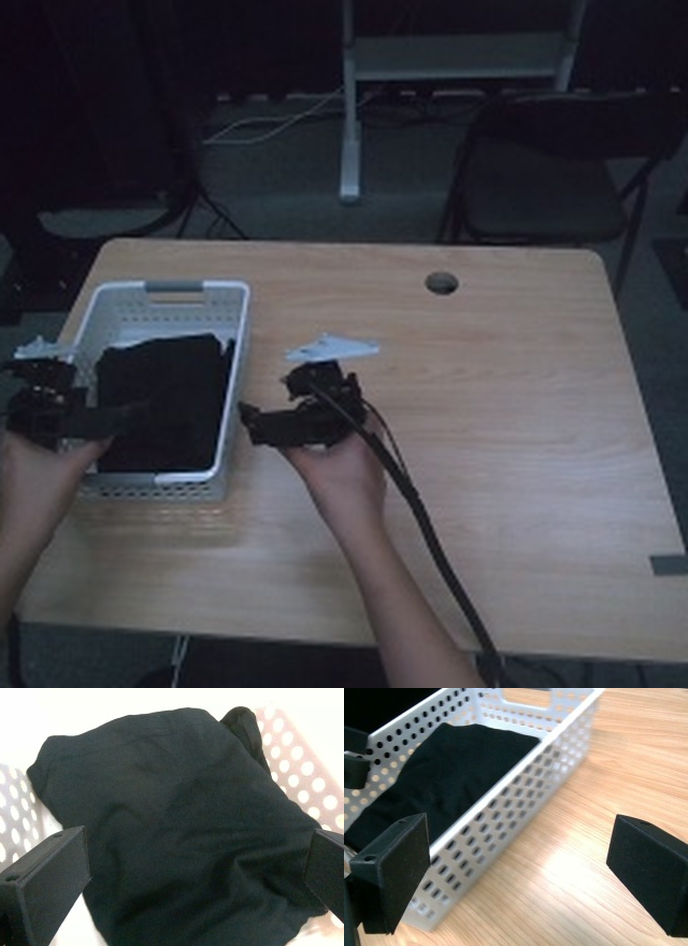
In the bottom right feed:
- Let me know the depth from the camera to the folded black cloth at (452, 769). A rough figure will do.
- 27 centimetres from the camera.
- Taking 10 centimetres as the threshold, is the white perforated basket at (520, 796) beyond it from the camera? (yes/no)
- yes
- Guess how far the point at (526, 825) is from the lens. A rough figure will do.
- Somewhere near 25 centimetres.
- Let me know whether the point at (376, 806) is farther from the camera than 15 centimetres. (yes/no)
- yes
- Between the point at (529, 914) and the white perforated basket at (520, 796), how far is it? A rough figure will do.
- Roughly 10 centimetres in a straight line.
